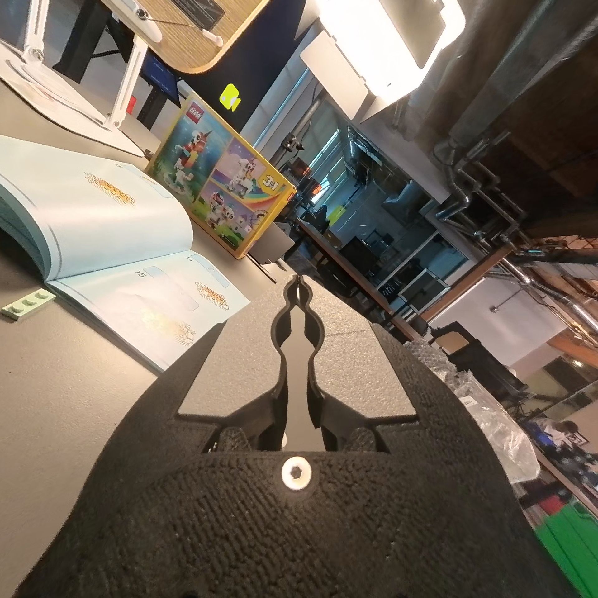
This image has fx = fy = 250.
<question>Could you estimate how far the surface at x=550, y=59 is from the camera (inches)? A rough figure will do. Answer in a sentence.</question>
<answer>The surface at x=550, y=59 has a depth from the camera of 75 inches.</answer>
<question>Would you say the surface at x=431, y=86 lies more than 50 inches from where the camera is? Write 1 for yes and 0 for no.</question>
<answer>1</answer>
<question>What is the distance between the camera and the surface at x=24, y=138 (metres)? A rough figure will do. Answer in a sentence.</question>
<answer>The distance from the camera to the surface at x=24, y=138 is 0.25 metres.</answer>
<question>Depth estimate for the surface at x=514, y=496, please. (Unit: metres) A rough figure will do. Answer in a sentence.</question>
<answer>The camera sees the surface at x=514, y=496 at a depth of 0.05 metres.</answer>
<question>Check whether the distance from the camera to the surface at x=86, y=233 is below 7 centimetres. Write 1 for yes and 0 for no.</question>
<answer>0</answer>
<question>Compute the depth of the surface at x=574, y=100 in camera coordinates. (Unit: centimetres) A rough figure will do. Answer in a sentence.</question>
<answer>Seen from the camera, the surface at x=574, y=100 lies at a depth of 256 centimetres.</answer>
